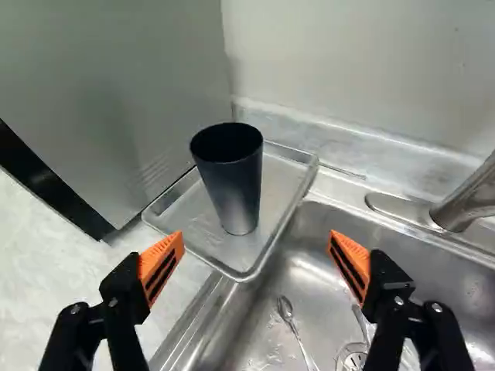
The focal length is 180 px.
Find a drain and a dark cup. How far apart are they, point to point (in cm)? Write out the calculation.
Drain: at (355, 360), depth ≈ 37.4 cm
Dark cup: at (228, 186), depth ≈ 22.1 cm
Difference across the image ≈ 42.9 cm
Depth difference = 37.4 - 22.1 = 15.3 cm
Total distance = √(difference across the image² + depth difference²) = √(42.9² + 15.3²) = 45.5 cm
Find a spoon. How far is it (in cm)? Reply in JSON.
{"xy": [286, 310], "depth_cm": 42.3}
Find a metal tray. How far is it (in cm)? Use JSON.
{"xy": [203, 233], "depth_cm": 32.2}
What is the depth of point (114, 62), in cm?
20.2
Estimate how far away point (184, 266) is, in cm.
29.1
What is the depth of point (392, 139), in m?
0.358
